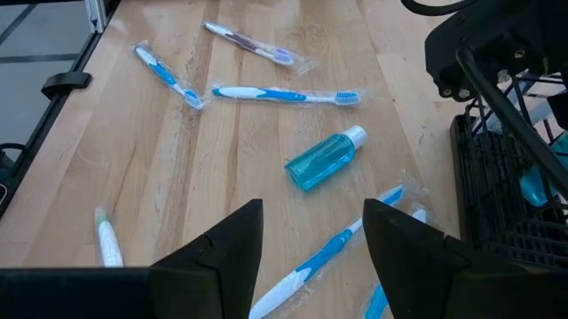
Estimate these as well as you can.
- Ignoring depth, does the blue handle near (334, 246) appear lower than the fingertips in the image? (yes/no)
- Yes.
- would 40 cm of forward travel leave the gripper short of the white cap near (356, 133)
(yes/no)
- no
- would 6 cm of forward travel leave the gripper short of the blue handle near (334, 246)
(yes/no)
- yes
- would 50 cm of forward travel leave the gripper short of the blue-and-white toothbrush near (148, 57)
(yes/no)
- no
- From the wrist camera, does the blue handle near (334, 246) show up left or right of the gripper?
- Pretty sure it's right.
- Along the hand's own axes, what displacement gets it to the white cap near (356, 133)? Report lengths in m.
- The TCP reaches the white cap near (356, 133) after a tool-frame translation of 0.06 m right, 0.02 m down and 0.19 m forward.
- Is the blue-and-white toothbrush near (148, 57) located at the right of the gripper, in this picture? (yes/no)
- no
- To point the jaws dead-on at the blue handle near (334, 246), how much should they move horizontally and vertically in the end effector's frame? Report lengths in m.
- In the gripper's own frame, pointing the fingers straight at the blue handle near (334, 246) calls for a shift of 0.03 m right and 0.10 m down.
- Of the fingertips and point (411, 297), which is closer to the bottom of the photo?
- Point (411, 297) is nearer the bottom of the photo than the fingertips.
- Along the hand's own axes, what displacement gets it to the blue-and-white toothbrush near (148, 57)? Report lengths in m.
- Move the gripper 0.20 m left, 0.05 m up and 0.33 m forward.
